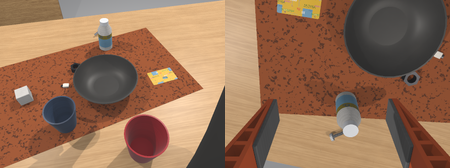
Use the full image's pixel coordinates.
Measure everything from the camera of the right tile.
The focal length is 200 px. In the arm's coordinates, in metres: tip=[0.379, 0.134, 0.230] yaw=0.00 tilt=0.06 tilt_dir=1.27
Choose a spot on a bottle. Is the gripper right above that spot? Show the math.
Bottle: at (348, 114)
Going straight down, the gripper lands at: (329, 22)
Offset right in the picture ≈ 0.035 m
Offset up in the picture ≈ -0.168 m
Picture right, in the arm's axes = (cos(yaw), sin(yaw)) = (cos(0.00), sin(0.00)) = (1.000, 0.000)
Picture up, in the arm's axes = (-sin(yaw), cos(yaw)) = (0.000, 1.000)
Move = offset right · picture right + offset up · picture up = 0.035 · (1.000, 0.000) + (-0.168) · (0.000, 1.000) = (0.035, -0.168) m
Goal = tip + move = (0.379, 0.134) + (0.035, -0.168) = (0.414, -0.034) m
Distance to move = √(0.035² + (-0.168)²) = 0.172 m
Lined up (within 0.02 m)? 0.172 ≥ 0.02, so no
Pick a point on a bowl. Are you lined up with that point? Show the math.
Bowl: at (395, 26)
Going straight down, the gripper lands at: (329, 22)
Offset right in the picture ≈ 0.137 m
Offset up in the picture ≈ -0.010 m
Picture right, in the arm's axes = (cos(yaw), sin(yaw)) = (cos(0.00), sin(0.00)) = (1.000, 0.000)
Picture up, in the arm's axes = (-sin(yaw), cos(yaw)) = (0.000, 1.000)
Move = offset right · picture right + offset up · picture up = 0.137 · (1.000, 0.000) + (-0.010) · (0.000, 1.000) = (0.137, -0.010) m
Goal = tip + move = (0.379, 0.134) + (0.137, -0.010) = (0.516, 0.124) m
Distance to move = √(0.137² + (-0.010)²) = 0.137 m
Lined up (within 0.02 m)? 0.137 ≥ 0.02, so no
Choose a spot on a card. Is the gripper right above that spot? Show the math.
Card: at (298, 1)
Going straight down, the gripper lands at: (329, 22)
Offset right in the picture ≈ -0.059 m
Offset up in the picture ≈ 0.041 m
Picture right, in the arm's axes = (cos(yaw), sin(yaw)) = (cos(0.00), sin(0.00)) = (1.000, 0.000)
Picture up, in the arm's axes = (-sin(yaw), cos(yaw)) = (0.000, 1.000)
Move = offset right · picture right + offset up · picture up = -0.059 · (1.000, 0.000) + 0.041 · (0.000, 1.000) = (-0.059, 0.041) m
Goal = tip + move = (0.379, 0.134) + (-0.059, 0.041) = (0.320, 0.175) m
Distance to move = √((-0.059)² + 0.041²) = 0.072 m
Lined up (within 0.02 m)? 0.072 ≥ 0.02, so no
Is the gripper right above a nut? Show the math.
Nut: at (411, 81)
Going straight down, the gripper lands at: (329, 22)
Offset right in the picture ≈ 0.187 m
Offset up in the picture ≈ -0.135 m
Picture right, in the arm's axes = (cos(yaw), sin(yaw)) = (cos(0.00), sin(0.00)) = (1.000, 0.000)
Picture up, in the arm's axes = (-sin(yaw), cos(yaw)) = (0.000, 1.000)
Move = offset right · picture right + offset up · picture up = 0.187 · (1.000, 0.000) + (-0.135) · (0.000, 1.000) = (0.187, -0.135) m
Goal = tip + move = (0.379, 0.134) + (0.187, -0.135) = (0.566, -0.001) m
Distance to move = √(0.187² + (-0.135)²) = 0.231 m
Lined up (within 0.02 m)? 0.231 ≥ 0.02, so no
